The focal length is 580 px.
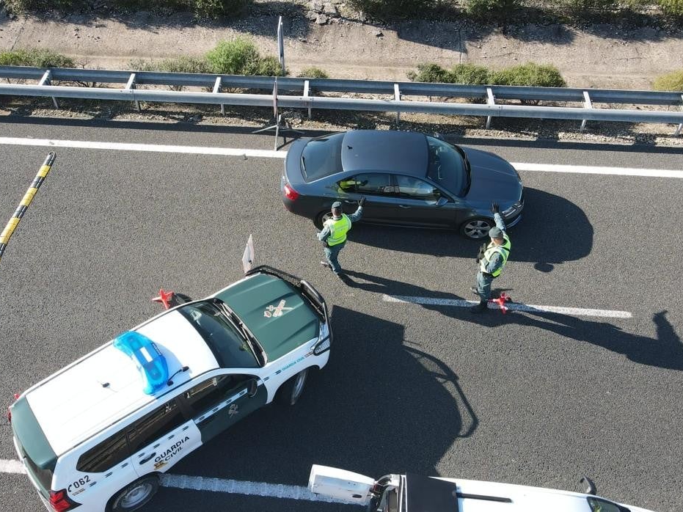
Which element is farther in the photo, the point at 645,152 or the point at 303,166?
the point at 645,152

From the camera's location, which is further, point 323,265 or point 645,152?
point 645,152

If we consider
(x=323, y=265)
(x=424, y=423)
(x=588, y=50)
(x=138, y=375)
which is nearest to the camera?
(x=138, y=375)

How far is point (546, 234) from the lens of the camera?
9.98m

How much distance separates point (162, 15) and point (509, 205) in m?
9.96

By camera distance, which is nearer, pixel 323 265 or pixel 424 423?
pixel 424 423

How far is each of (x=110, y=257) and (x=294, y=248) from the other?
9.94ft

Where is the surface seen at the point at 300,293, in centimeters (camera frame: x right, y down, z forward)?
(-57, 51, 793)

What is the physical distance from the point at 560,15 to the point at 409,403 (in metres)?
10.9

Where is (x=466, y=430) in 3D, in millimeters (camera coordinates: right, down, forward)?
(1620, 2278, 7650)

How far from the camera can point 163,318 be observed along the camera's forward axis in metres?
7.14

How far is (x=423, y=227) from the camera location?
9.64m

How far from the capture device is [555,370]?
8350 millimetres

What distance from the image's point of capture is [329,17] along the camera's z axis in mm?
14186

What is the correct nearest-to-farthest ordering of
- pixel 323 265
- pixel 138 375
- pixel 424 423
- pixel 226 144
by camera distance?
pixel 138 375
pixel 424 423
pixel 323 265
pixel 226 144

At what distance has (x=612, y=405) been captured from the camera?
8029 millimetres

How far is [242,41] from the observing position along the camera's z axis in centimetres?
1264

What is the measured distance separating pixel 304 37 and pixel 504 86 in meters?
5.01

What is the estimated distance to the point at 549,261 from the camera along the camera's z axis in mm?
9617

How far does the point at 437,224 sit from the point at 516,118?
3.93 metres

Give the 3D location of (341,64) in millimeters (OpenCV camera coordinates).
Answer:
(-13, -4422, 13364)

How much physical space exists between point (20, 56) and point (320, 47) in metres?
6.73

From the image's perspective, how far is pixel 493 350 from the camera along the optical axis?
851cm
